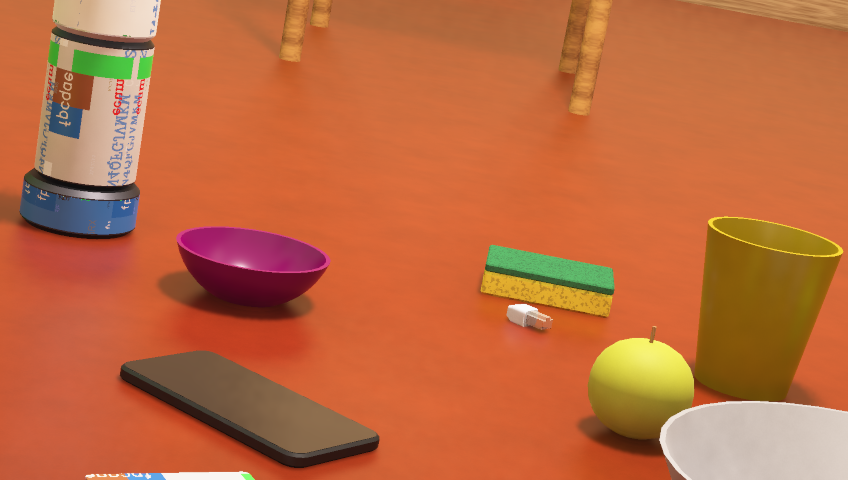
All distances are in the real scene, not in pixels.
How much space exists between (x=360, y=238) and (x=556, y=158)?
0.543m

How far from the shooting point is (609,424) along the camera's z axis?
1034 mm

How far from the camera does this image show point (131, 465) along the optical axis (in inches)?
34.24

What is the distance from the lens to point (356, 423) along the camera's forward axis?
96.2cm

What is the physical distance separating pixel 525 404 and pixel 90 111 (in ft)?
1.280

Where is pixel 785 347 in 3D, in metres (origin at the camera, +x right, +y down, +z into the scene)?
(0.241, 0.072, 1.153)

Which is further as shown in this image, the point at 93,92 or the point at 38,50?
the point at 38,50

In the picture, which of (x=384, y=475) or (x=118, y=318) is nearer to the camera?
(x=384, y=475)

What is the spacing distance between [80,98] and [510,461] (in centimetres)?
44.9

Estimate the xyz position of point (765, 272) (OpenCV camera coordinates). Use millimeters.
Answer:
(223, 21, 1132)

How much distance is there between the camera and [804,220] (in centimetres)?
180.9

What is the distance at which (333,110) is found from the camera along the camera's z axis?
1938 mm

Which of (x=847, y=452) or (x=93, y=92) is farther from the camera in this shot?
(x=93, y=92)

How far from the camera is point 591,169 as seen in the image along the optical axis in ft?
6.142

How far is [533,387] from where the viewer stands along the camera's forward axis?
1107 mm

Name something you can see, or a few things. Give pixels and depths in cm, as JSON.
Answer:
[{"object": "phone", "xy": [250, 408], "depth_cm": 95.5}, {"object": "cup", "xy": [759, 304], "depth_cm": 114.0}]

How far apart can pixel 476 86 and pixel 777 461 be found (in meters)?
1.346

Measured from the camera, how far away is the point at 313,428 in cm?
94.2
